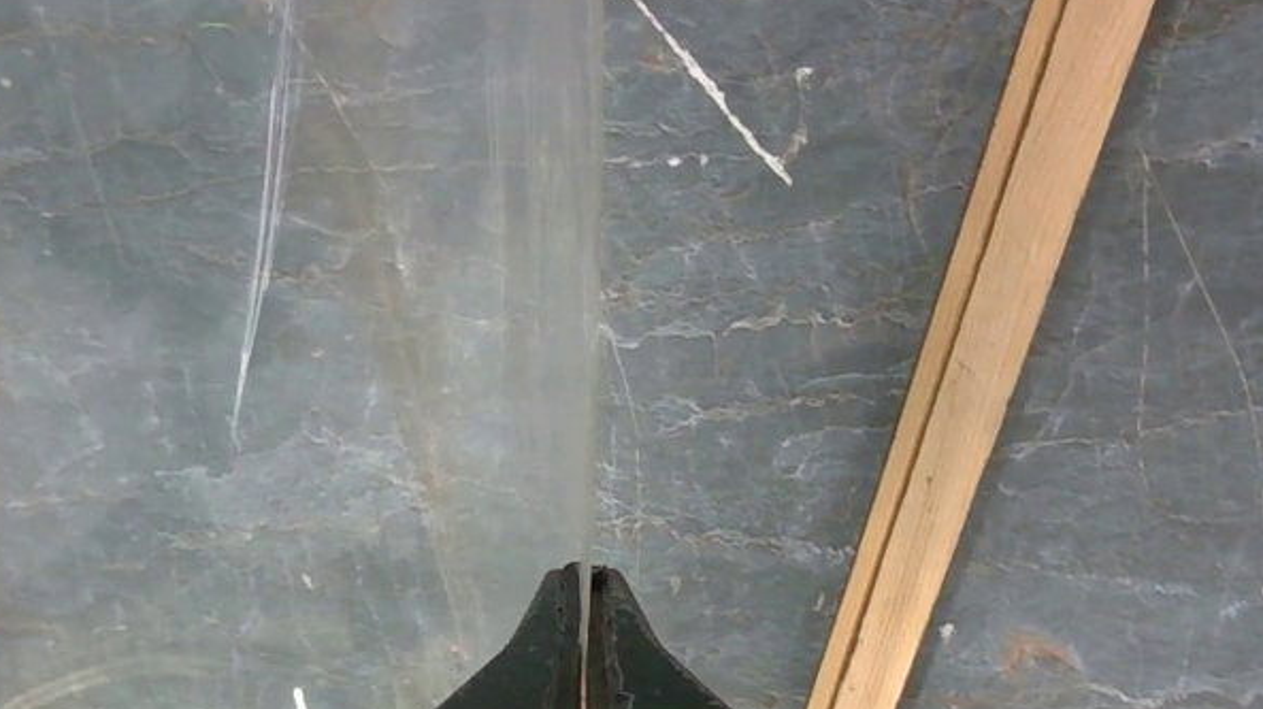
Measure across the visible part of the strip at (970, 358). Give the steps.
True span ≈ 2.3 cm
Endpoints: (924, 341), (1016, 375)
Span in the image = √((1016 − 924)² + (375 − 341)²) = 98 px
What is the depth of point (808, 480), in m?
0.238
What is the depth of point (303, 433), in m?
0.275
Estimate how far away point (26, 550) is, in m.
0.322
